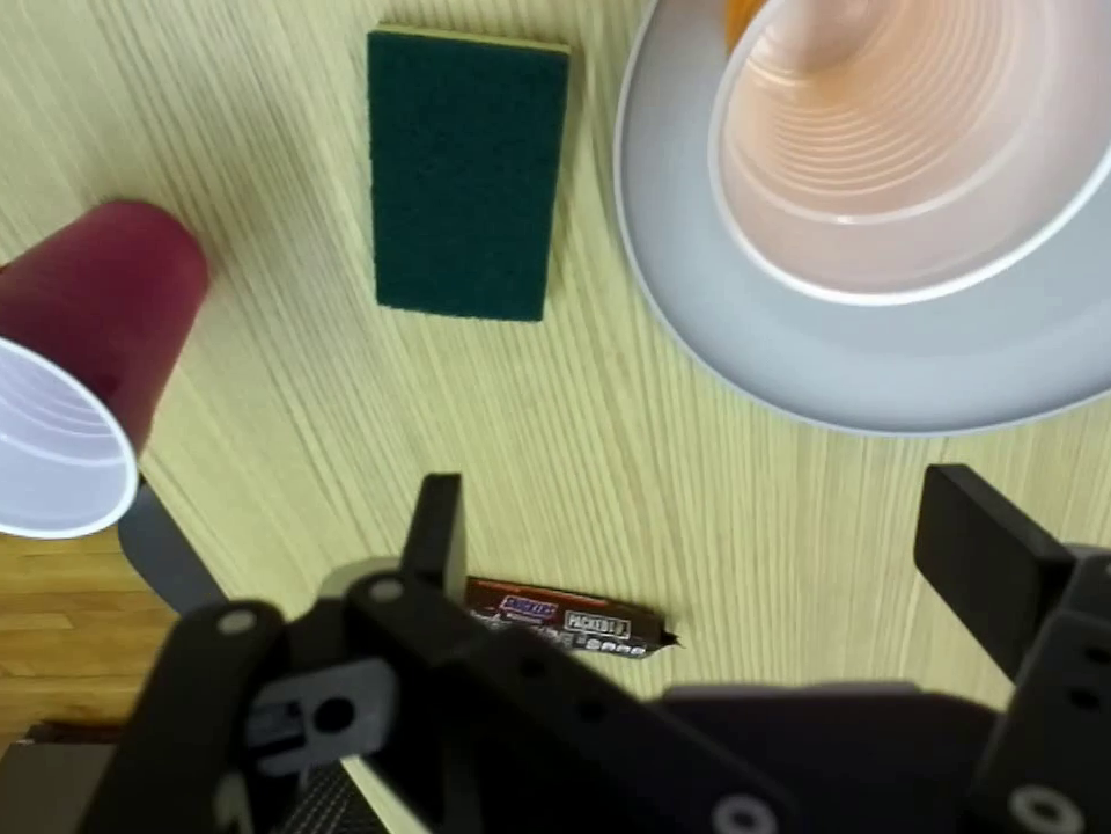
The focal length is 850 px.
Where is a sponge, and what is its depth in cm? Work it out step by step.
Location: (465, 90)
Opposite edges: (373, 165), (556, 185)
Span in pixels = √((556 - 373)² + (185 - 165)²) = 184 px
Physical span ≈ 7.0 cm
Distance = focal length × physical span / span in pixels = 850 × 7.0 / 184 = 32.3 cm
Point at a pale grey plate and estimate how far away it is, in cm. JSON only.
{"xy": [975, 360], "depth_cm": 36.5}
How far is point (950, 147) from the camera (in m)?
0.309
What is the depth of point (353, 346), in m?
0.390
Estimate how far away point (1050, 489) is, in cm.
40.8
